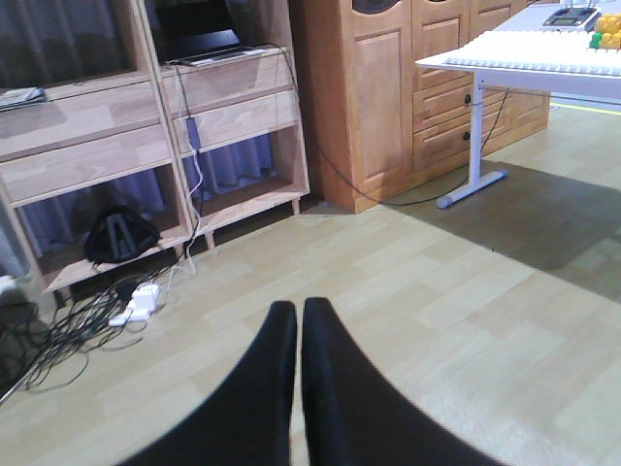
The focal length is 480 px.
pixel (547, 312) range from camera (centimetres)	148
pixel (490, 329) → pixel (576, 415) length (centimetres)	33
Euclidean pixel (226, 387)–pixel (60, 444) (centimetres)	145
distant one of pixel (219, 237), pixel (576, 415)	pixel (219, 237)
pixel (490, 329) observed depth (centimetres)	144
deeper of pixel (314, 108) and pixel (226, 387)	pixel (314, 108)
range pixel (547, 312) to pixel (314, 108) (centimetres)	122
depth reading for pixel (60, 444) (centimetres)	127
